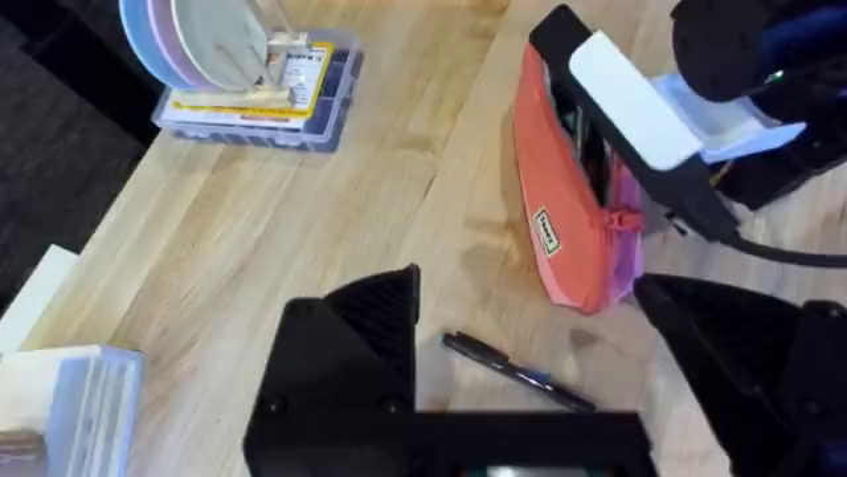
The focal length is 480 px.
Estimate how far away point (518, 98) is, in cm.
41.2
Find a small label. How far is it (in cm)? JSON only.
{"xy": [551, 244], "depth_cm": 38.2}
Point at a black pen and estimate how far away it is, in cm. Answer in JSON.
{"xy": [463, 343], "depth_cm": 39.4}
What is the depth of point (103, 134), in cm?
168.1
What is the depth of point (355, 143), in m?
0.49
